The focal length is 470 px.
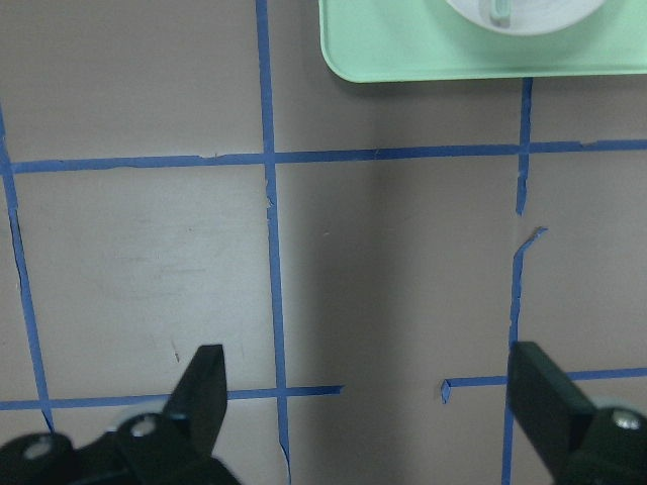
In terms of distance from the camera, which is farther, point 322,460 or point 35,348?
point 322,460

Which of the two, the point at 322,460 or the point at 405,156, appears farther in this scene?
the point at 322,460

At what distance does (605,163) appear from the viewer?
446mm

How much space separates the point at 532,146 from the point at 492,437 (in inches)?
11.98

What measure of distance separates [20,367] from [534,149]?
1.761 feet

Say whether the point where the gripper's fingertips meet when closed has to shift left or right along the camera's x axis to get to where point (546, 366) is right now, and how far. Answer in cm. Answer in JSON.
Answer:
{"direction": "right", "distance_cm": 4.5}

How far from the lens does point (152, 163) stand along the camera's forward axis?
0.43 meters

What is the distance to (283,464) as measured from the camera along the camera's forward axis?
499 millimetres

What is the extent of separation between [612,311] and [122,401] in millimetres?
502

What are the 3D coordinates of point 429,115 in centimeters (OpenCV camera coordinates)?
(8.8, -11.3, 42.9)

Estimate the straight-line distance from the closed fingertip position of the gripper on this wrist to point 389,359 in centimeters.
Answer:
33.3

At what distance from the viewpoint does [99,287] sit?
44.8cm

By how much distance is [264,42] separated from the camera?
16.15 inches

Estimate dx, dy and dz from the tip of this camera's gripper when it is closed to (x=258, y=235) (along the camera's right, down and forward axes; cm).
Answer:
(-8.0, -4.3, 28.6)

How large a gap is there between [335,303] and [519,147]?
0.23 meters

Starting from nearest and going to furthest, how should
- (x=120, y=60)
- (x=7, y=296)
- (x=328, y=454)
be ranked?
(x=120, y=60)
(x=7, y=296)
(x=328, y=454)

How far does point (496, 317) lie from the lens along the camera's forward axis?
474mm

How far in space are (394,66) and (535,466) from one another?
0.44 metres

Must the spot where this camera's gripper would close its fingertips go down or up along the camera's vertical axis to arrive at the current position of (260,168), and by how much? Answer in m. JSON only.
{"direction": "up", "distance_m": 0.105}

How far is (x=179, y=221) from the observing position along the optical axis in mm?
438

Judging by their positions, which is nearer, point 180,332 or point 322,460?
point 180,332

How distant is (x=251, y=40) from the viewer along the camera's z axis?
409mm

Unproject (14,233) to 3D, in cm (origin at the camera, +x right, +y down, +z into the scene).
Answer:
(-29.2, -0.6, 43.4)

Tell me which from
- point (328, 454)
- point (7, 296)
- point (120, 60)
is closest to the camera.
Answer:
point (120, 60)

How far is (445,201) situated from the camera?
447mm

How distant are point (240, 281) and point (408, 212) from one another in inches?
6.83

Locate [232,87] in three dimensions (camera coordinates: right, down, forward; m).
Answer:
(-0.088, -0.135, 0.417)
